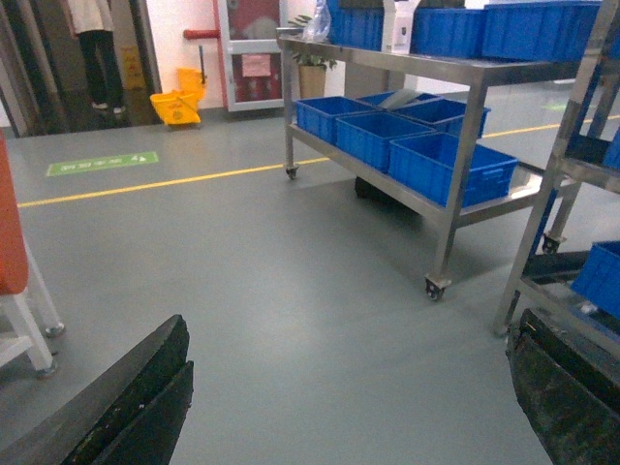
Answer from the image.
- pixel column 444, row 305 observed depth: 1.60 m
- Distance (pixel column 445, row 146, pixel column 446, row 278): 0.64 m
- point-to-point distance pixel column 119, row 397–pixel column 540, row 411: 0.09 m
- camera-to-pixel column 416, row 304 distance: 1.60 m
- pixel column 446, row 278 z distance from camera: 1.59 m
- pixel column 419, row 18 camera range: 1.69 m
- straight-line distance pixel column 416, row 304 to pixel column 444, row 305: 0.11 m
